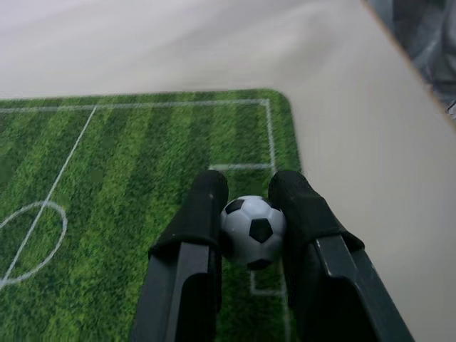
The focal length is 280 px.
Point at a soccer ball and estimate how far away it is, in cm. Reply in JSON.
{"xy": [254, 224], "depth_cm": 7.8}
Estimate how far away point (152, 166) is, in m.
0.146
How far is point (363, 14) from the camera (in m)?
0.228
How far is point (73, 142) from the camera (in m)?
0.169
